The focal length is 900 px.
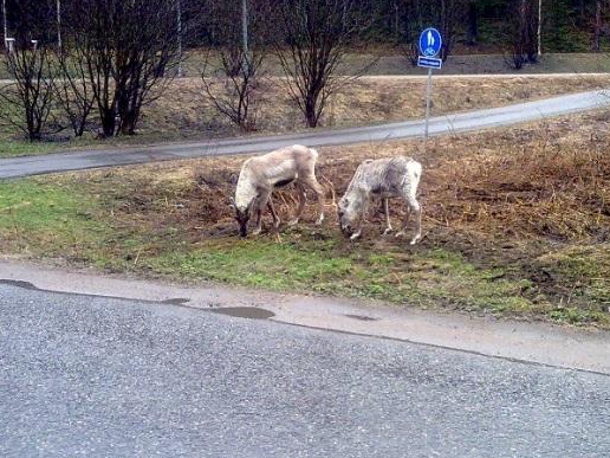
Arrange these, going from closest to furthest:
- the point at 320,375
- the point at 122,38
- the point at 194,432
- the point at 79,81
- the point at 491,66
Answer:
the point at 194,432
the point at 320,375
the point at 122,38
the point at 79,81
the point at 491,66

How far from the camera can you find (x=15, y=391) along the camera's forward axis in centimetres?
687

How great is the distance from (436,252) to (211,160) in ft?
31.3

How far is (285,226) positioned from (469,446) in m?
8.38

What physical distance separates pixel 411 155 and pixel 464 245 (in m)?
7.65

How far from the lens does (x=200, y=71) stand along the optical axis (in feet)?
138

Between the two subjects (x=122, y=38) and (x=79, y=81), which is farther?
(x=79, y=81)

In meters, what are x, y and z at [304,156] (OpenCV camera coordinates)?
(-0.01, -1.11, 13.89)

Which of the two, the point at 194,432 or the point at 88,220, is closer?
the point at 194,432

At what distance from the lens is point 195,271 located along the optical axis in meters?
11.5

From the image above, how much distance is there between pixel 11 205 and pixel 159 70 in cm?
1337

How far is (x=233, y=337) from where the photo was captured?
329 inches

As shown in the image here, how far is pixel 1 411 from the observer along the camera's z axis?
6445mm

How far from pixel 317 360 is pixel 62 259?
6.10 m

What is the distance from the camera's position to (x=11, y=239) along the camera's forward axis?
13801 mm

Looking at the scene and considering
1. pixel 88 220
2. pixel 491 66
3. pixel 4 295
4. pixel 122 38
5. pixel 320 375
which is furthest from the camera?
pixel 491 66

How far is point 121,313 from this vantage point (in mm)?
9328

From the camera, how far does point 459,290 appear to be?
10.1 metres

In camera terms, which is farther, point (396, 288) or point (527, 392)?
point (396, 288)

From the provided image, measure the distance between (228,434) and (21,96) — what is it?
81.5 feet

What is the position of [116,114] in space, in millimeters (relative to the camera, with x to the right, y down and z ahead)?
(-5872, -3587, 28578)

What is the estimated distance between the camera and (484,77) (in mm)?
41812

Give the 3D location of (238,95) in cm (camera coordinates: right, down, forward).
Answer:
(-242, -486, 3295)
